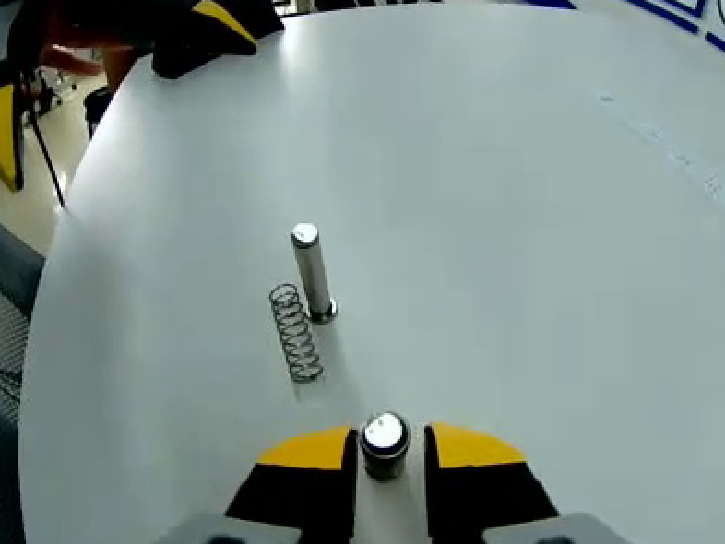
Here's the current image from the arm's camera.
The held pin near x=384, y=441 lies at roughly 0.107 m from the camera.
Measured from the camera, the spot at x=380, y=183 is 0.270 m away.
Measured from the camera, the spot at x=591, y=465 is 0.140 m away.
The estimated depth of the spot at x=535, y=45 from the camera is 0.486 m.
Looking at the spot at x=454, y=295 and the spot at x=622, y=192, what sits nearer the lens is the spot at x=454, y=295.
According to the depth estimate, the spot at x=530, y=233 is 0.233 m from the camera.
